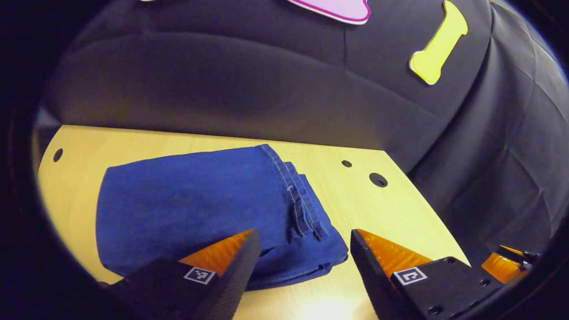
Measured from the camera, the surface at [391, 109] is 362 mm away.
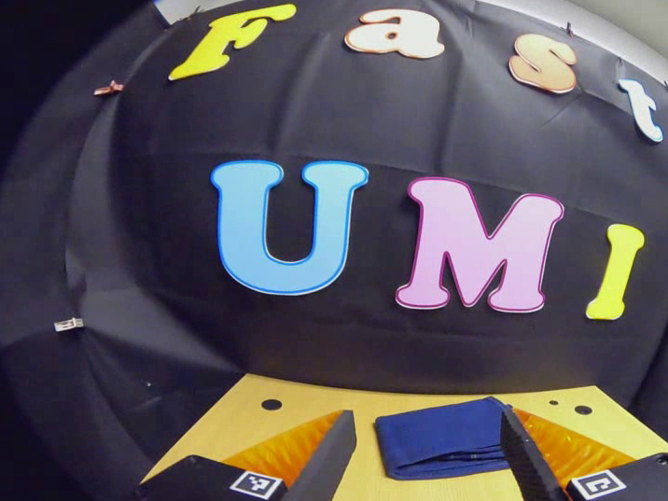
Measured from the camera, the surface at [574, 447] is 59 mm away.
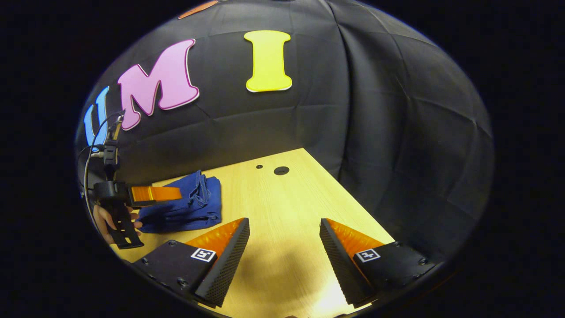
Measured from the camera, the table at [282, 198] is 372 mm away.
